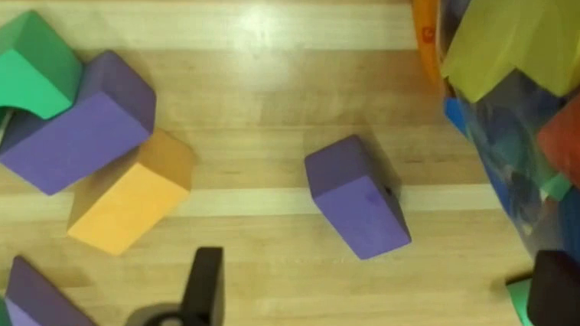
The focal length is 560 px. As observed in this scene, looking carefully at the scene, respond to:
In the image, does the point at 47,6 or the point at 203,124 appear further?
the point at 203,124

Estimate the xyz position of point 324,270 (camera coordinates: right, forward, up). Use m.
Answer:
(0.029, 0.457, -0.089)

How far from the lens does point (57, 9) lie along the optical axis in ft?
0.934

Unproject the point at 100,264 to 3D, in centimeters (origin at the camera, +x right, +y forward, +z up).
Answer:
(-14.5, 42.1, -7.8)

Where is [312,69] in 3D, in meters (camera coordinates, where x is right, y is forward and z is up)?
(0.013, 0.325, 0.053)

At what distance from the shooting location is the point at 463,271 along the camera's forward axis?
48.0 centimetres

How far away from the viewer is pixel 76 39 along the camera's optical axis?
0.296m

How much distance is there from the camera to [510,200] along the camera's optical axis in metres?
0.250

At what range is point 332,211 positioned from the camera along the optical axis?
353 millimetres

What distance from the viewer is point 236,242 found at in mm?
423

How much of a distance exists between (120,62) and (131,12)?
28 millimetres

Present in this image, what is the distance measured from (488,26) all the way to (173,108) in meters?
0.177

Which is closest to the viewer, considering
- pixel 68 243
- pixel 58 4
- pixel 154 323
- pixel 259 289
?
pixel 154 323

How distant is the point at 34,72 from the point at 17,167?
62 millimetres

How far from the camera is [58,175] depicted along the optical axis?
0.305 metres

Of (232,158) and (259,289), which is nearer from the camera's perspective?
(232,158)

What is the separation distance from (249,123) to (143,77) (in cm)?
6.8

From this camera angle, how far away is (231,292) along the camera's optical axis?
466mm

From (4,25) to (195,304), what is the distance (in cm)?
22.4

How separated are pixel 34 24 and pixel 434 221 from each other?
11.86 inches

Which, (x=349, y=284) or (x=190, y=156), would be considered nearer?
(x=190, y=156)

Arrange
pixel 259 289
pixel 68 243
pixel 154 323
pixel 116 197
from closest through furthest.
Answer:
pixel 154 323, pixel 116 197, pixel 68 243, pixel 259 289

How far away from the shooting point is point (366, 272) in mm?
467
